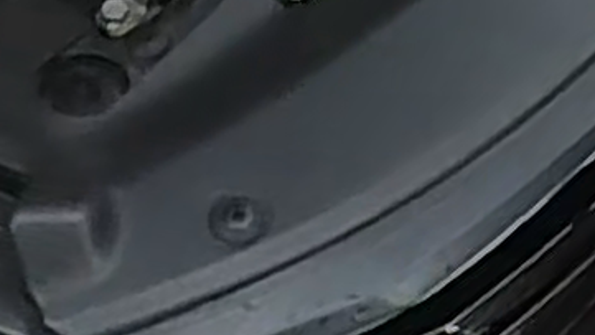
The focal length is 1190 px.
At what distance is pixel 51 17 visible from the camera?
0.450 m

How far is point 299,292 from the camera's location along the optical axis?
36.2 cm

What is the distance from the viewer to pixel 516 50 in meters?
0.415

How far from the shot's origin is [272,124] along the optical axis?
1.284 ft

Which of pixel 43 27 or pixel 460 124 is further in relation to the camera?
pixel 43 27

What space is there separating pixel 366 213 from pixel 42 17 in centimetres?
15.5

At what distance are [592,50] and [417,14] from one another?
2.50 inches

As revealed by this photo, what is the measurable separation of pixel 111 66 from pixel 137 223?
0.325 ft

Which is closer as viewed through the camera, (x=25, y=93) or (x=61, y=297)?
(x=61, y=297)

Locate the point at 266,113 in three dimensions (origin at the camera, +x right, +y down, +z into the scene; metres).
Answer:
(-0.010, -0.018, 0.394)

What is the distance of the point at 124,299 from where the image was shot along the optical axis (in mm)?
357

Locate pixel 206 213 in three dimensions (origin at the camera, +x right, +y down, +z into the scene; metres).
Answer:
(-0.028, 0.014, 0.367)

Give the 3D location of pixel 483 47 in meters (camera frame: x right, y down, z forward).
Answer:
(0.066, -0.043, 0.416)

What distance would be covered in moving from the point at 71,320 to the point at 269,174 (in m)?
0.076

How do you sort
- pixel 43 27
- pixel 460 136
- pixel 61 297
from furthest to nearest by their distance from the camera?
pixel 43 27 → pixel 460 136 → pixel 61 297

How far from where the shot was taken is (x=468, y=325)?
0.371 metres

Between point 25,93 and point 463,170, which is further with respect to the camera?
point 25,93

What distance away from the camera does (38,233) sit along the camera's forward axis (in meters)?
0.356

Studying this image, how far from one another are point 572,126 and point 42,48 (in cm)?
19.4

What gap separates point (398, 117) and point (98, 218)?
10.5 centimetres

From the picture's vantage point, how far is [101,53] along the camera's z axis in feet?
1.461

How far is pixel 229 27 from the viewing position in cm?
46.0

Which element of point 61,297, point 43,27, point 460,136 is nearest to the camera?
point 61,297
